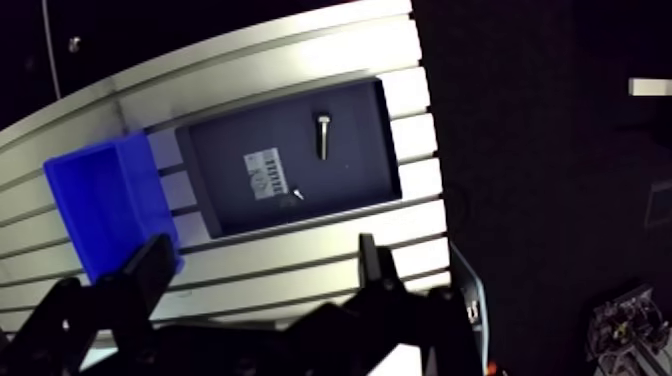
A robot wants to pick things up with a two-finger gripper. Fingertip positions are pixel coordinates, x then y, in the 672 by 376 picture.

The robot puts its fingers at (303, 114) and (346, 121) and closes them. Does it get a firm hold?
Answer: Yes

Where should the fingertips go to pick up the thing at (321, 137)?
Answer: [[298, 126], [348, 131]]

